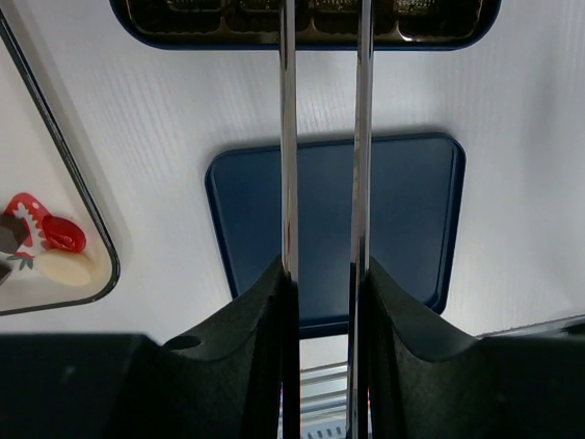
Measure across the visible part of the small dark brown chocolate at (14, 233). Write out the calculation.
Real span ≈ 2.4 cm
Edge pixels: (14, 217), (14, 252)
Span in pixels = 252 - 217 = 35 px
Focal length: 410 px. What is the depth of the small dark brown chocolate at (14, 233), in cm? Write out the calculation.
Distance = focal length × real span / span in pixels = 410 × 2.4 / 35 = 28.1 cm
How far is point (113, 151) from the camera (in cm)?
27.2
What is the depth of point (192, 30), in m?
0.197
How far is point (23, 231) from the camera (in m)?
0.287
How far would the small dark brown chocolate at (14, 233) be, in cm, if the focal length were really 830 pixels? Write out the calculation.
Distance = focal length × real span / span in pixels = 830 × 2.4 / 35 = 56.9 cm
